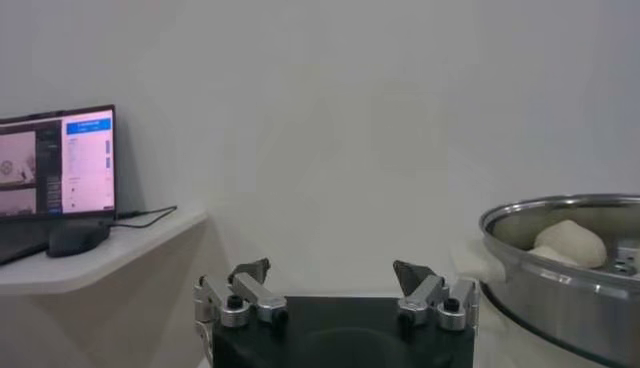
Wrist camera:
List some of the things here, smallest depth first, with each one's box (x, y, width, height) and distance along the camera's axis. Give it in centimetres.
silver metal steamer pot: [480, 194, 160, 173]; 25.3 cm
white steamed bun: [529, 245, 49, 21]; 39.5 cm
white steamed bun: [534, 220, 73, 48]; 39.7 cm
black computer mouse: [46, 224, 64, 34]; 50.7 cm
black laptop: [0, 105, 116, 159]; 74.7 cm

